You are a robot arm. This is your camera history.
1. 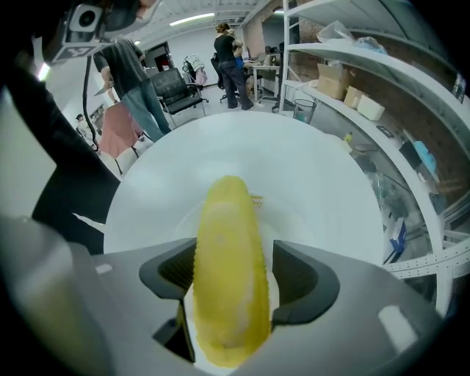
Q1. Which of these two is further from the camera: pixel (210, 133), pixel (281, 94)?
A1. Pixel (281, 94)

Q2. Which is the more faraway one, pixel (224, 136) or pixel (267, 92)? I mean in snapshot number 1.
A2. Pixel (267, 92)

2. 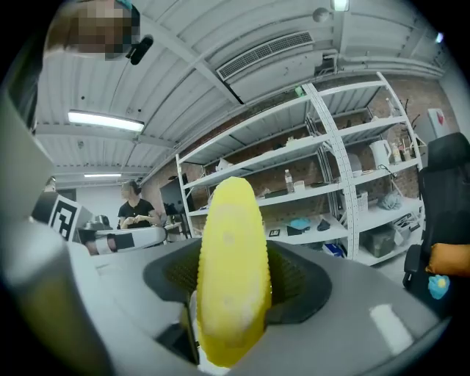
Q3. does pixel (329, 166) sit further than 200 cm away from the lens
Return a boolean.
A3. False

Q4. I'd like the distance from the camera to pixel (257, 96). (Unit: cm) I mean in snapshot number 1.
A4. 206.3 cm

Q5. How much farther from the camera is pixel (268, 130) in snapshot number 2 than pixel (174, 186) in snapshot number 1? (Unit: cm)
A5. 112.3 cm

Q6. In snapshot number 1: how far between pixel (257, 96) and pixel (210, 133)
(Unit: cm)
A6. 268.0 cm

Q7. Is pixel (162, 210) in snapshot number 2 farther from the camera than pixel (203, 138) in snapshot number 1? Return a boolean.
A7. True

